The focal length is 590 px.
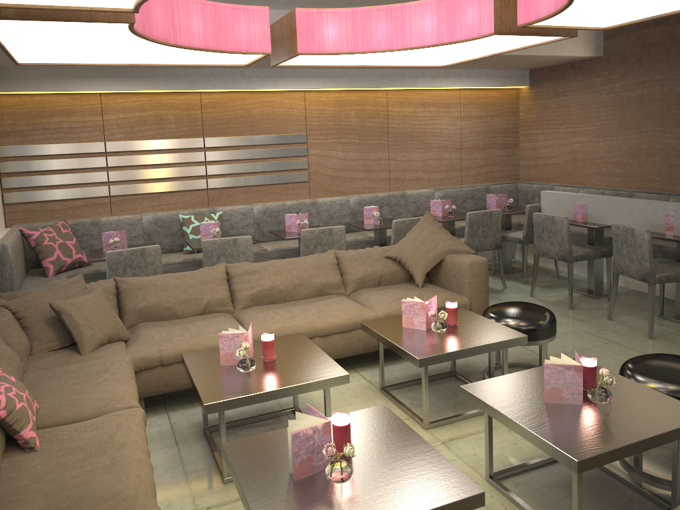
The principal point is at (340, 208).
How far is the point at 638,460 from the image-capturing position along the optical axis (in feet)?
8.17

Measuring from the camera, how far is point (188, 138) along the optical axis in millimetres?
5697

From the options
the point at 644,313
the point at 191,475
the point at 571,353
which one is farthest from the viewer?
the point at 644,313

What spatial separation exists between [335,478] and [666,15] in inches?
82.8

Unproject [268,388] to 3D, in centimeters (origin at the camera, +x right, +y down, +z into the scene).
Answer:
(-31, 78, 255)

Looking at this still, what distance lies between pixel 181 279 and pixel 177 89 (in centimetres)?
238

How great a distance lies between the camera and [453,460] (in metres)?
2.67

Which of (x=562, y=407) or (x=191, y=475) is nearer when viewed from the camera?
(x=562, y=407)

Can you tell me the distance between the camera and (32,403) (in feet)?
7.78

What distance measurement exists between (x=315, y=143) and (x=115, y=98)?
201 centimetres

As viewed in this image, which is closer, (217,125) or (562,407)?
(562,407)

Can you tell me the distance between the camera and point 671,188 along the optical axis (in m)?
5.41

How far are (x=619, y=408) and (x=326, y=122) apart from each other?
4.52 m

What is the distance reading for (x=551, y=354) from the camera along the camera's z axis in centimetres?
386

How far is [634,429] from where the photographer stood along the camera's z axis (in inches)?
81.3

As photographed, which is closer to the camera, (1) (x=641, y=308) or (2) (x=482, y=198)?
(1) (x=641, y=308)

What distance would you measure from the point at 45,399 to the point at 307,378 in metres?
1.15

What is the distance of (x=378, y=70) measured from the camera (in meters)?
6.22

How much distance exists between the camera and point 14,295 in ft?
11.2

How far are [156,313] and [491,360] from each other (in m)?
2.02

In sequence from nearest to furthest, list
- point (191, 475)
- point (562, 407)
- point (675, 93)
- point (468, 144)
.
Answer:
1. point (562, 407)
2. point (191, 475)
3. point (675, 93)
4. point (468, 144)

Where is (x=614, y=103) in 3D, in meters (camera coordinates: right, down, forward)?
(2.76, -1.06, 5.91)

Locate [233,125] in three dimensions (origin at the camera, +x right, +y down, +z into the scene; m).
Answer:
(-1.07, -0.84, 5.87)
